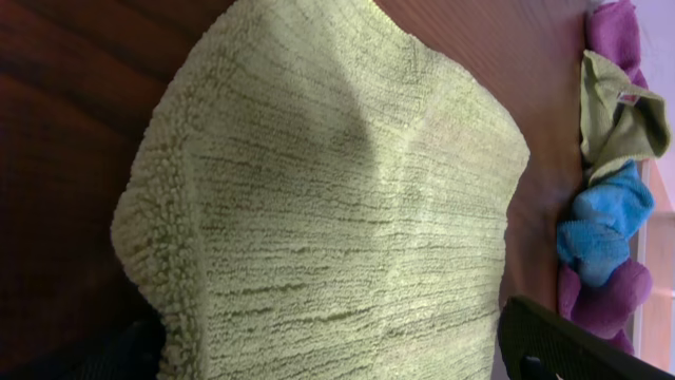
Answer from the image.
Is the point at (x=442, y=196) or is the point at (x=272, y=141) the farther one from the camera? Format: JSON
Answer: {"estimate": "point at (x=442, y=196)"}
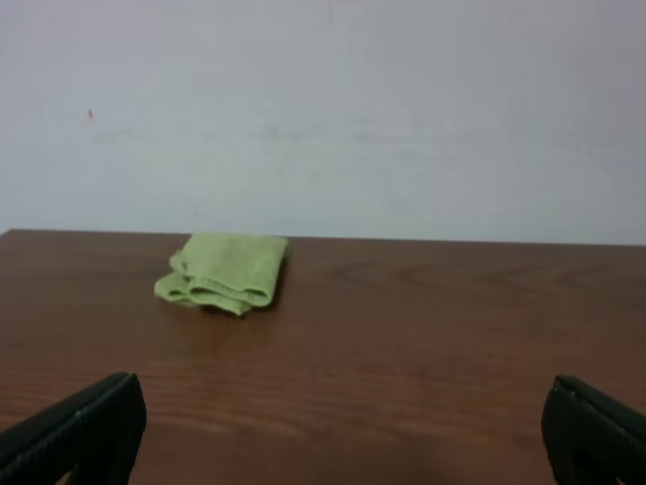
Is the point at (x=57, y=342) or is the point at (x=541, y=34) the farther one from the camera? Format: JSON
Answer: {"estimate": "point at (x=541, y=34)"}
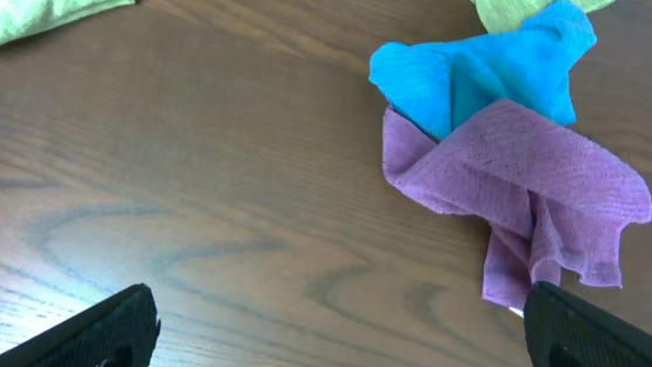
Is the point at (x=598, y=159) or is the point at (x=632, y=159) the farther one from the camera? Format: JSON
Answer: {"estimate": "point at (x=632, y=159)"}
